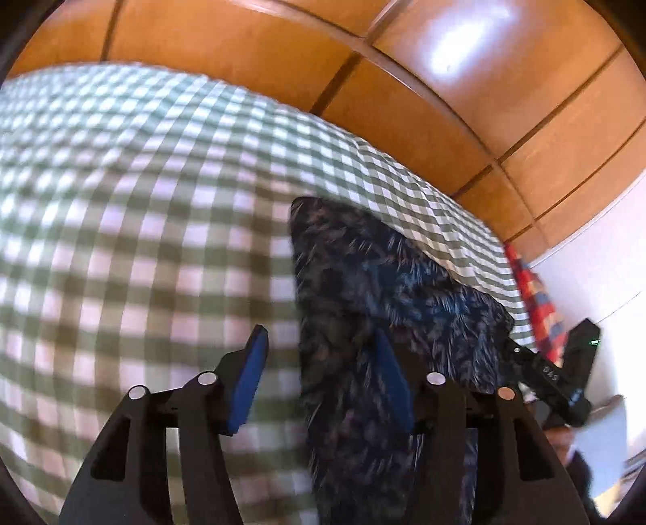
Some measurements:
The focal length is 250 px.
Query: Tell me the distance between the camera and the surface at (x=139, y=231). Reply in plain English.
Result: The scene depth at the surface at (x=139, y=231) is 11.1 cm.
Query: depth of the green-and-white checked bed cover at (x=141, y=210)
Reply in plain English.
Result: The distance from the camera to the green-and-white checked bed cover at (x=141, y=210) is 11.6 cm.
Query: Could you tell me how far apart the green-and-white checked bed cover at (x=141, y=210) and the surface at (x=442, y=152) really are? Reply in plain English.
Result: As the crow flies, the green-and-white checked bed cover at (x=141, y=210) to the surface at (x=442, y=152) is 51.0 cm.
